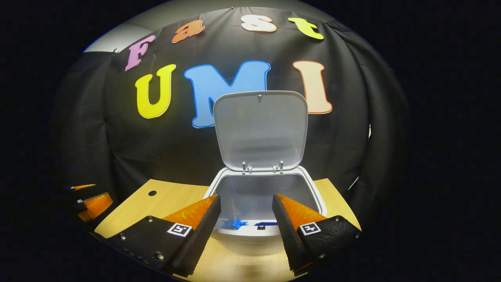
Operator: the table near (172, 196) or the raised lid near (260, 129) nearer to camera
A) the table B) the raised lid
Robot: B)
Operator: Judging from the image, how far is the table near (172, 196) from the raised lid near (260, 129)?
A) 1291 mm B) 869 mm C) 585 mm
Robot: C)
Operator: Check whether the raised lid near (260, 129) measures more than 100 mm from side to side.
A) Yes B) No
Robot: A)
